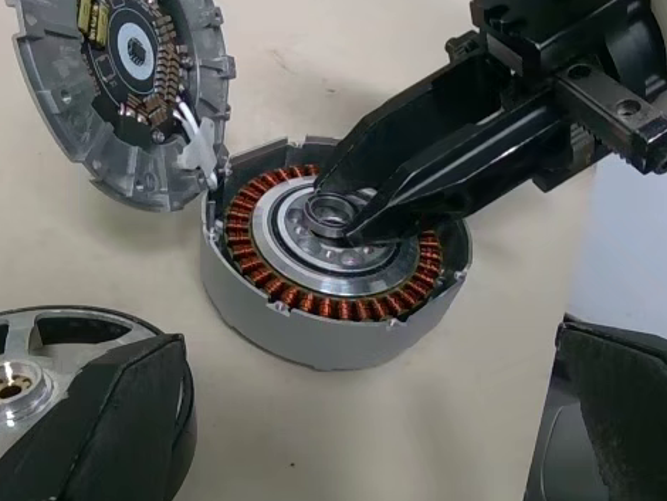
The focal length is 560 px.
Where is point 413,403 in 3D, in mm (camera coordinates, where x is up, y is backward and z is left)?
(-48, -174, -25)

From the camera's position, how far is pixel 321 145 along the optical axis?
210 millimetres

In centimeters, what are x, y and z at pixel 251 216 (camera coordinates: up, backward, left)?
(1.1, -18.2, 2.6)

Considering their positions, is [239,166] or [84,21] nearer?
[84,21]

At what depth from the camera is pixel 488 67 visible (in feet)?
0.619

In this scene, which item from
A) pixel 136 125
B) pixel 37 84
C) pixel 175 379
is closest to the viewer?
pixel 175 379

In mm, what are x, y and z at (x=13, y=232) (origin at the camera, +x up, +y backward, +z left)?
(6, -176, 103)

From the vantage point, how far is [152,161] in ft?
0.507

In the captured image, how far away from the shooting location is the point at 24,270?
0.167 meters

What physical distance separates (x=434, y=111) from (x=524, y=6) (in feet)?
0.132

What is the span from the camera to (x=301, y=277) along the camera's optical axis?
16.8cm

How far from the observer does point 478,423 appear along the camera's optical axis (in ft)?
0.575

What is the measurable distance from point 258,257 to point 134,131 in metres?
0.051

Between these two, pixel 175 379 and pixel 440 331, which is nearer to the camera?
pixel 175 379

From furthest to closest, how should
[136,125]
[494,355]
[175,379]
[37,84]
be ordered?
[494,355]
[136,125]
[37,84]
[175,379]

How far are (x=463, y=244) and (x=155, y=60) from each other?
4.39 inches

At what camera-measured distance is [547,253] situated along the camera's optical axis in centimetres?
23.6

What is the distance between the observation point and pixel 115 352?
88 millimetres

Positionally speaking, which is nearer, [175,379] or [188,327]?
[175,379]

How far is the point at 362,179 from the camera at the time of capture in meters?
0.196

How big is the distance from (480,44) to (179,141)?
103 millimetres

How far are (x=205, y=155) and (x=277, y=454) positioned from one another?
0.093 metres

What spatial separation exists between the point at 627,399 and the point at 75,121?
0.128m
